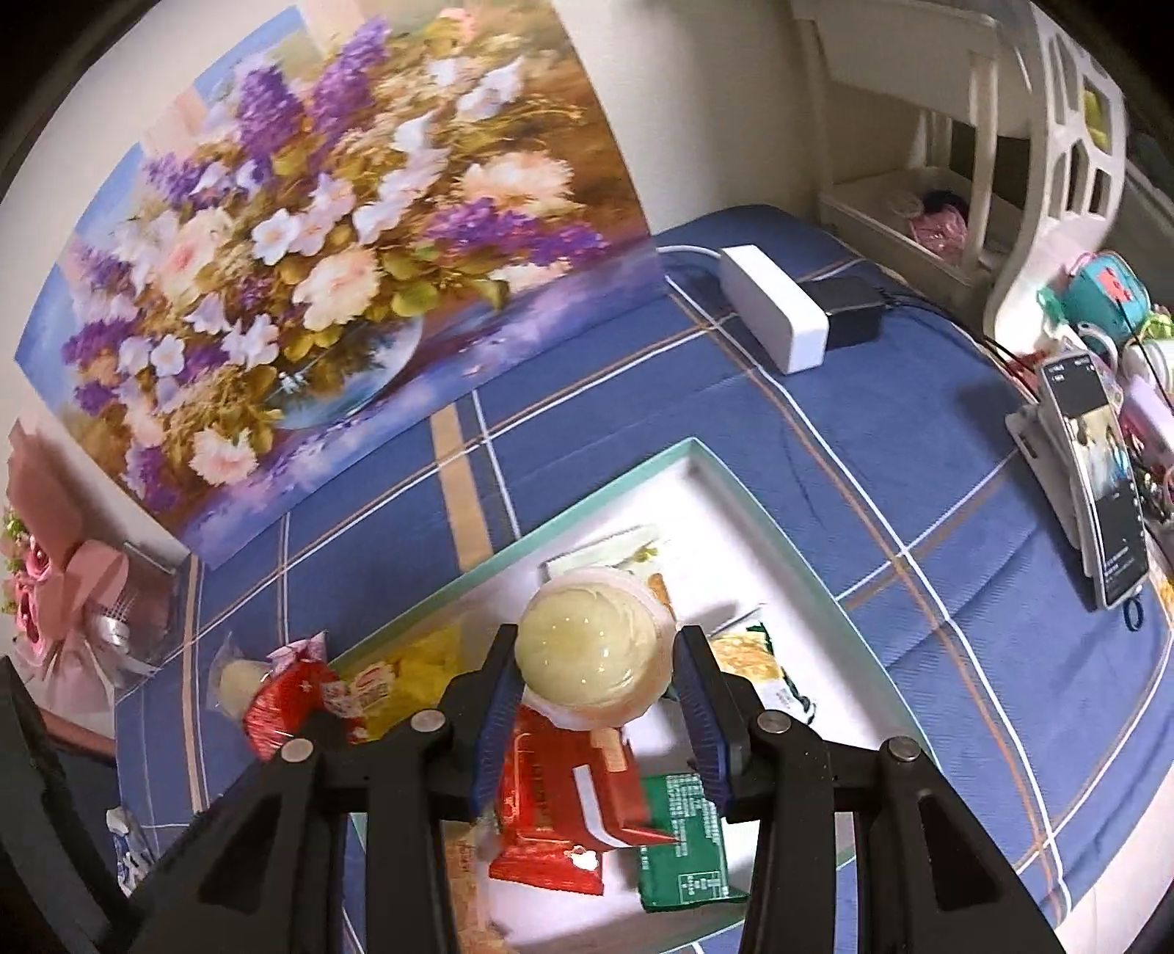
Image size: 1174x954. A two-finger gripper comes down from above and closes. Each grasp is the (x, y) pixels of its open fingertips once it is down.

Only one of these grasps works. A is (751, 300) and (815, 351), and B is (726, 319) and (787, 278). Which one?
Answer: B

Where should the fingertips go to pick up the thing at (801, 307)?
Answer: [[749, 351], [832, 324]]

